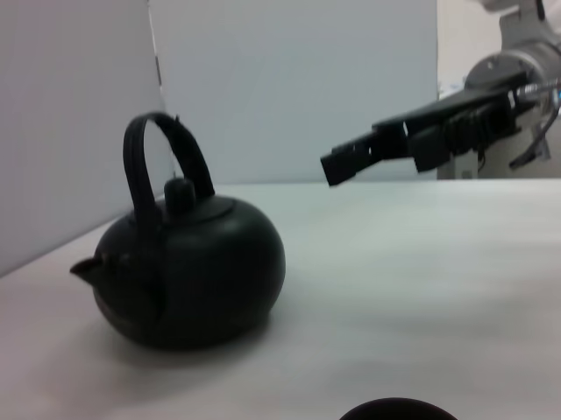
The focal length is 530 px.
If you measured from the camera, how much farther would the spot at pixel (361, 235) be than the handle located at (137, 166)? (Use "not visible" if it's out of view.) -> Approx. 22.0 cm.
